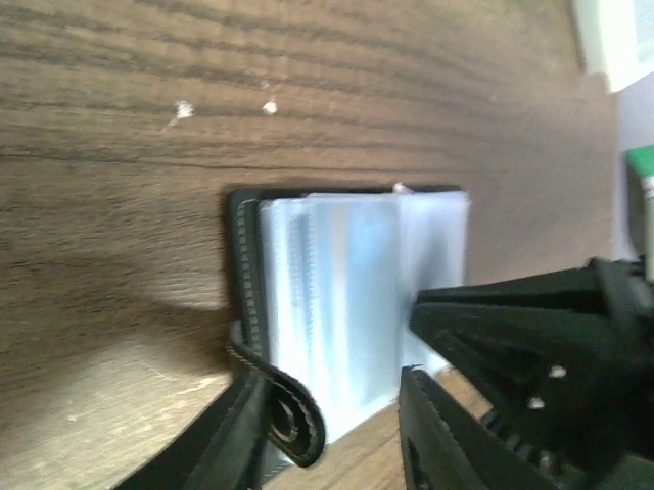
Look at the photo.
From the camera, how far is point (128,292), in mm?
About 110 millimeters.
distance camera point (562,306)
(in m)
About 0.176 meters.
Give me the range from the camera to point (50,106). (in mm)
About 95 millimeters.
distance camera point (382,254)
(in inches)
About 6.8 inches.
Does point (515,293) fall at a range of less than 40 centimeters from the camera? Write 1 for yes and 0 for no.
1
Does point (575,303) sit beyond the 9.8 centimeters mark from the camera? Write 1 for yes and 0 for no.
1
